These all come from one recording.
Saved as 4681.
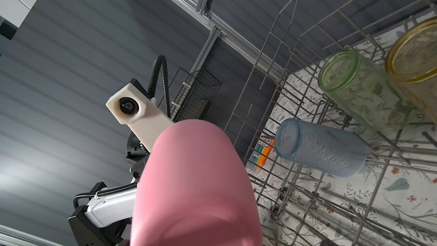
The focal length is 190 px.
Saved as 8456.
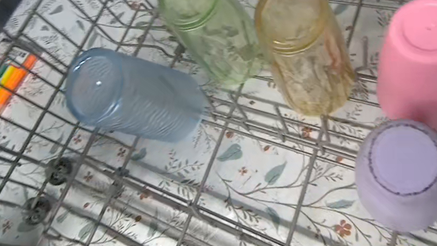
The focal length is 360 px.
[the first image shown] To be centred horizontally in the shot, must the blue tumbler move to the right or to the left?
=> left
